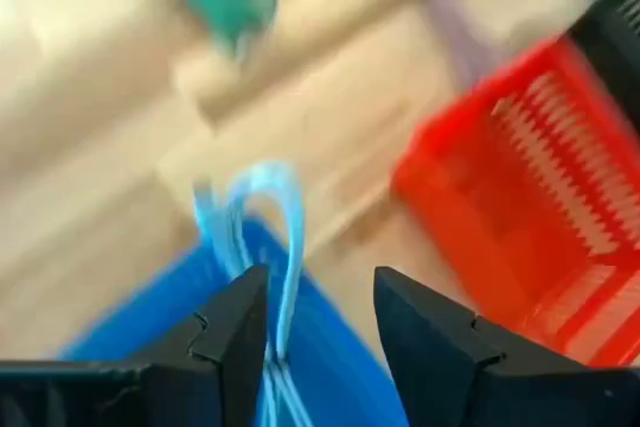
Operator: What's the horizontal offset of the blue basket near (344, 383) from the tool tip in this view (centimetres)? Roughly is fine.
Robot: right: 2
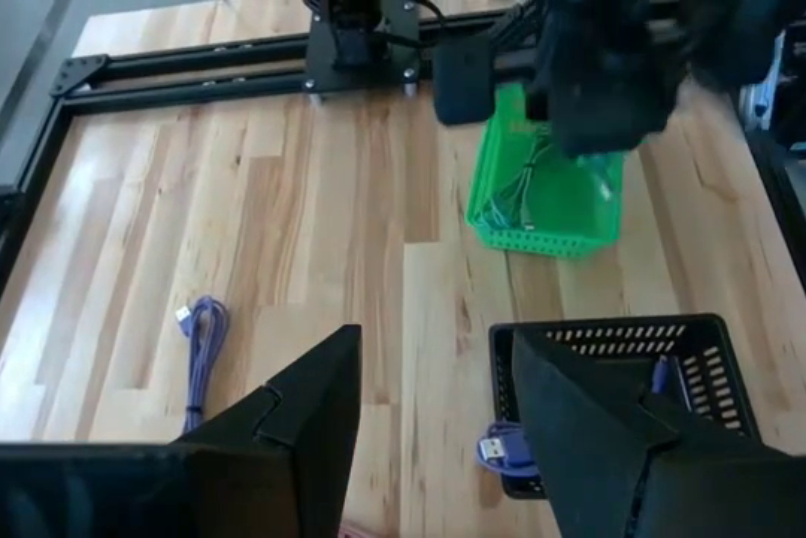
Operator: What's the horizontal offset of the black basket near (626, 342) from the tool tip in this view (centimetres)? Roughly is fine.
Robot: right: 16
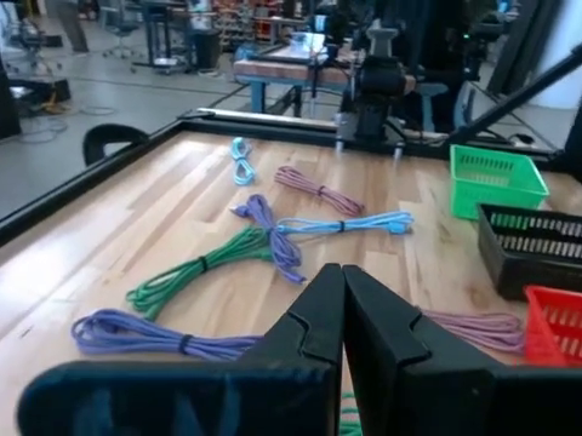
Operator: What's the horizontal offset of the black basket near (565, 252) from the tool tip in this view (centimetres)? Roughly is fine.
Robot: right: 29
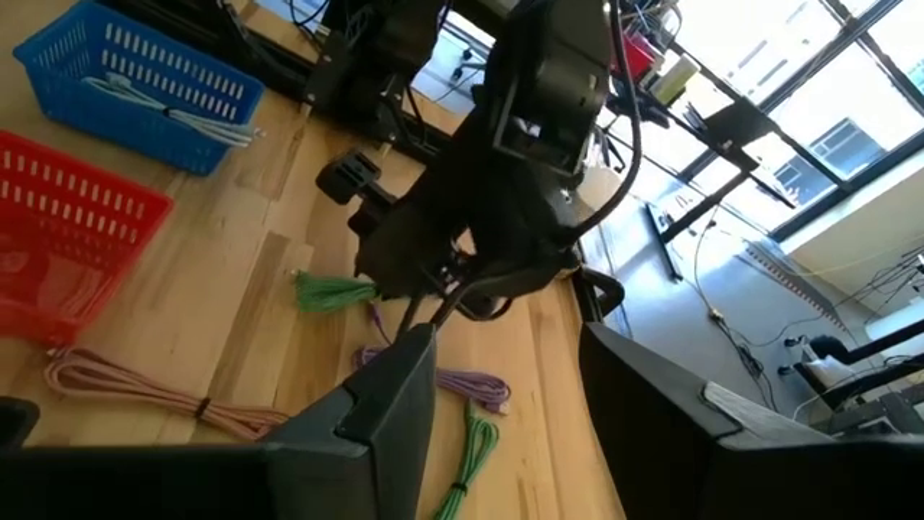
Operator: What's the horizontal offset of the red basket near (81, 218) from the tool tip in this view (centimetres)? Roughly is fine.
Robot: left: 29
